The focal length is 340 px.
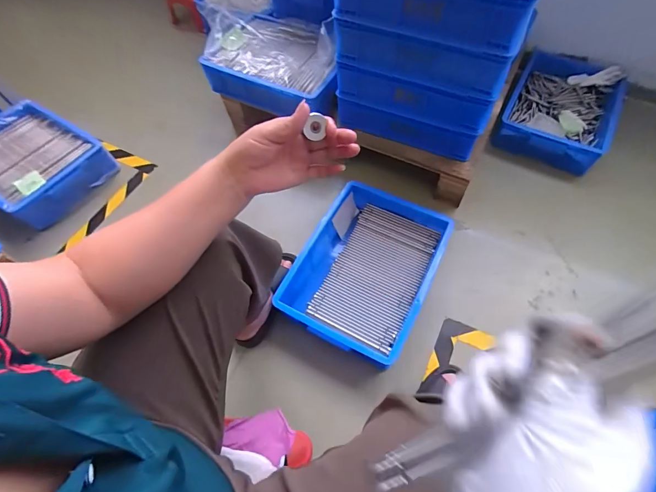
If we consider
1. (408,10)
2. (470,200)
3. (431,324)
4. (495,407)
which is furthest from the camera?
(470,200)

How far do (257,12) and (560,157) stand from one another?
1.149 m

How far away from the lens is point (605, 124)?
106.8 cm

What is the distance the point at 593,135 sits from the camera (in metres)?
1.055

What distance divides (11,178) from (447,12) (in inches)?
51.17

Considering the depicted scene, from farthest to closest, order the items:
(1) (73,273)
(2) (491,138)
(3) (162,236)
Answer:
1. (2) (491,138)
2. (3) (162,236)
3. (1) (73,273)

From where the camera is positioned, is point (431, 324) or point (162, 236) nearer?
point (162, 236)

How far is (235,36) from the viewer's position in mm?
1157

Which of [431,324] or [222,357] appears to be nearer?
[222,357]

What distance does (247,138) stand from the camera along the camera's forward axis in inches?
14.94

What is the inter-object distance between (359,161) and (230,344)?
2.475 ft

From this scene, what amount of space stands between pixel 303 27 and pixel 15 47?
125.1 centimetres

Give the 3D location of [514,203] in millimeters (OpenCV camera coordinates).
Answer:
(711, -161, 1256)

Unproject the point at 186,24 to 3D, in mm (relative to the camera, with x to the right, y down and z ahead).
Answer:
(-699, -1102, 1700)

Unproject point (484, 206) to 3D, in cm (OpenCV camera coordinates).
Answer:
(62.1, -15.6, 131.2)

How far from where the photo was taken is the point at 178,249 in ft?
1.315

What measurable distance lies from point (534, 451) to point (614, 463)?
0.029 metres

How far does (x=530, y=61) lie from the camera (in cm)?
119.4

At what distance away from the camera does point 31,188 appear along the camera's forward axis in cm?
102.1

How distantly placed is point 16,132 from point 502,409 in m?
1.590

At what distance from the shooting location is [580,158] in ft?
3.275

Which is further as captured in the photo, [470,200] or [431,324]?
[470,200]

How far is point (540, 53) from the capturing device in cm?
117.6
